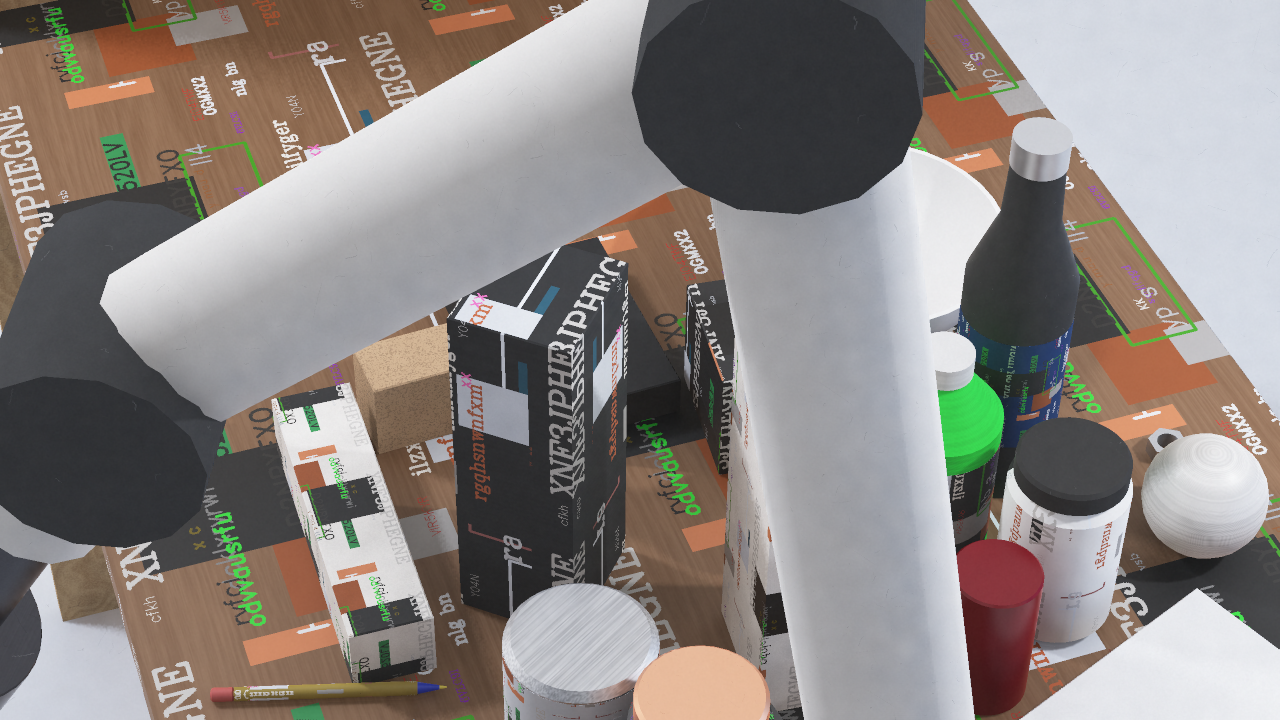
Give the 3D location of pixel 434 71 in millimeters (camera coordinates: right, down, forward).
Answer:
(-134, -187, 1753)

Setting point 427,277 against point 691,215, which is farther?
point 691,215

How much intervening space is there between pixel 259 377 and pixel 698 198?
835 mm

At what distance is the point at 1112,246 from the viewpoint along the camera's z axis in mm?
1636

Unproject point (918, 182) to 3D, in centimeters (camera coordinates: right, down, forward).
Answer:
(16.7, -10.7, 162.0)

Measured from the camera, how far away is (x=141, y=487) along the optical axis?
87.2 cm

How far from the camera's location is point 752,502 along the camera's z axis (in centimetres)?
130.4

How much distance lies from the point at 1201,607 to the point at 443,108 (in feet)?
2.344

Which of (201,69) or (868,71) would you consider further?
(201,69)

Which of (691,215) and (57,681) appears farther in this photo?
(57,681)

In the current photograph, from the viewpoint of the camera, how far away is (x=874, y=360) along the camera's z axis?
2.683 feet

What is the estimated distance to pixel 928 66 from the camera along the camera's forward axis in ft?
5.785

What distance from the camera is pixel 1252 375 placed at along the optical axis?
2.428 meters

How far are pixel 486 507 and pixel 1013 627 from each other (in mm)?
270

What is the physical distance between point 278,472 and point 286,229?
684 millimetres

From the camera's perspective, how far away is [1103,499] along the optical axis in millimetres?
1333

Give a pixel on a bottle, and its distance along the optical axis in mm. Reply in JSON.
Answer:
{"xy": [1024, 287], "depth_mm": 1382}

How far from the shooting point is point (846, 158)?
74.3cm
